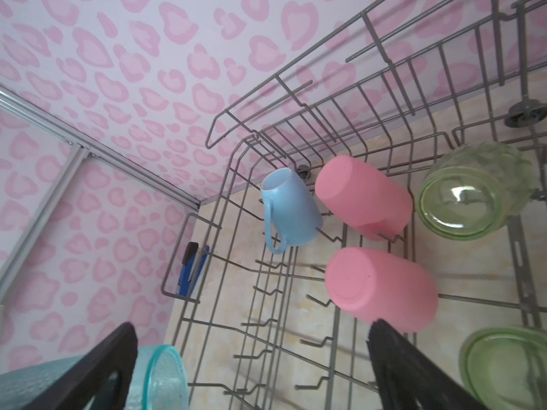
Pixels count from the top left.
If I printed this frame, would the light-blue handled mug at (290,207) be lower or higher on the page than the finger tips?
Higher
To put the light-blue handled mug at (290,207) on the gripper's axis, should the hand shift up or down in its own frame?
Down
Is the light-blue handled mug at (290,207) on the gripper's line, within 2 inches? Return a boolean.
False
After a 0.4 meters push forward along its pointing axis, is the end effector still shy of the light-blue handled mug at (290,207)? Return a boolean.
False
